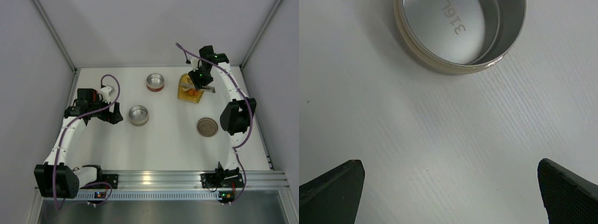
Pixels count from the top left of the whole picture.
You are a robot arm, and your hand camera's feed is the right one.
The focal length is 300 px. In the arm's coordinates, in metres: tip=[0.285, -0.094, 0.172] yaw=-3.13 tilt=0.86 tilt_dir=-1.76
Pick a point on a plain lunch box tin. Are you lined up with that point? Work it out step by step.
Plain lunch box tin: at (462, 7)
Going straight down, the gripper lands at: (415, 143)
Offset right in the image ~ 0.048 m
Offset up in the image ~ 0.133 m
Image right, in the arm's axes = (cos(yaw), sin(yaw)) = (cos(-3.13), sin(-3.13)) = (-1.000, -0.012)
Image up, in the arm's axes = (-sin(yaw), cos(yaw)) = (0.012, -1.000)
Move = offset right * image right + offset up * image up = 0.048 * (-1.000, -0.012) + 0.133 * (0.012, -1.000) = (-0.046, -0.134) m
Target = tip + move = (0.285, -0.094) + (-0.046, -0.134) = (0.239, -0.228) m
Distance to move = sqrt((-0.046)**2 + (-0.134)**2) = 0.142 m
Lined up (within 0.02 m)? 0.142 >= 0.02, so no
